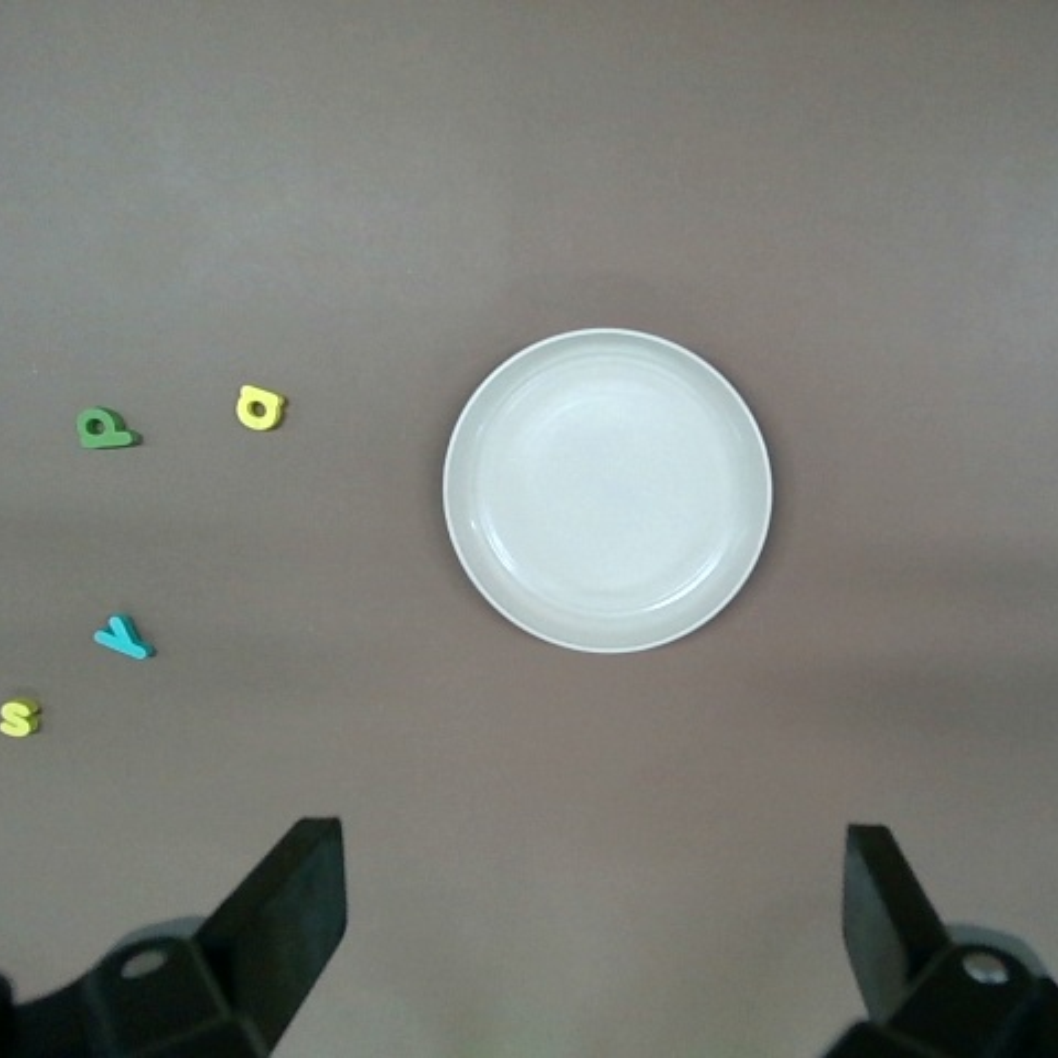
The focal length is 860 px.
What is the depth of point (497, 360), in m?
0.524
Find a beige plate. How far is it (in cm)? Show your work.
Position in the image: (607, 492)
Endpoints: (444, 491), (772, 491)
Size in the image = 772 − 444 = 328 px
Physical size ≈ 19.9 cm
Distance = focal length × physical size / size in the image = 860 × 19.9 / 328 = 52.2 cm
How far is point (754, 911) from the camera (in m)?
0.597
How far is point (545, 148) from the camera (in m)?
0.499
